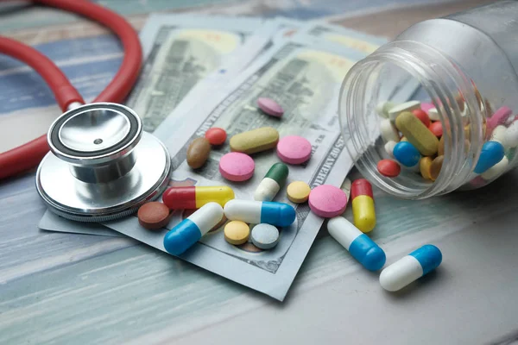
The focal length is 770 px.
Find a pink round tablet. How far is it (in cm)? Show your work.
Pixel: (327, 201)
Endpoints: (309, 198), (346, 203)
Apparent size = √((346 - 309)² + (203 - 198)²) = 37 px
True size ≈ 1.2 cm
Depth = focal length × true size / apparent size = 770 × 1.2 / 37 = 25.0 cm
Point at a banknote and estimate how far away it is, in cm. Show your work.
Pixel: (241, 114)
Endpoints: (215, 272), (313, 44)
Apparent size = √((313 - 215)² + (272 - 44)²) = 248 px
True size ≈ 9.0 cm
Depth = focal length × true size / apparent size = 770 × 9.0 / 248 = 27.9 cm
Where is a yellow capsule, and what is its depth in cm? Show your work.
Pixel: (196, 197)
Endpoints: (162, 199), (233, 193)
Apparent size = √((233 - 162)² + (199 - 193)²) = 71 px
True size ≈ 2.2 cm
Depth = focal length × true size / apparent size = 770 × 2.2 / 71 = 23.9 cm
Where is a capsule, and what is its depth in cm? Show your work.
Pixel: (260, 212)
Endpoints: (224, 209), (295, 216)
Apparent size = √((295 - 224)² + (216 - 209)²) = 71 px
True size ≈ 2.2 cm
Depth = focal length × true size / apparent size = 770 × 2.2 / 71 = 23.9 cm
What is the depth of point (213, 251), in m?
0.23
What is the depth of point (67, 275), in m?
0.23
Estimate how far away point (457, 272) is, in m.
0.23
